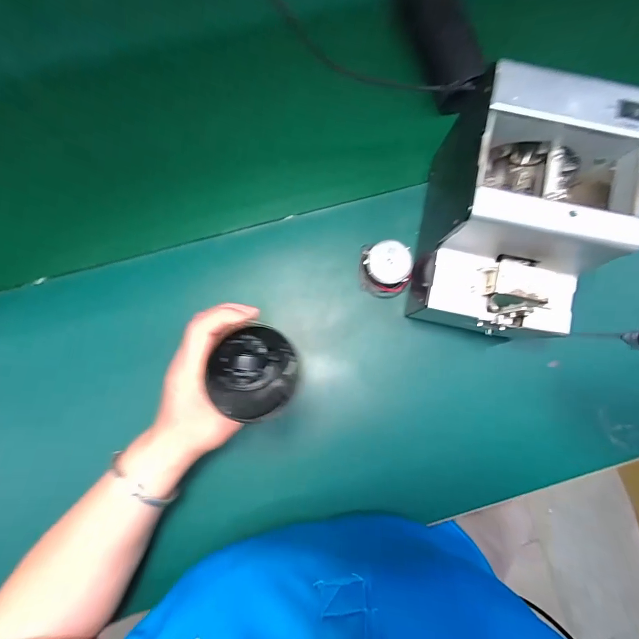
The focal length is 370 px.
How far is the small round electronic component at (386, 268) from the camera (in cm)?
38.3
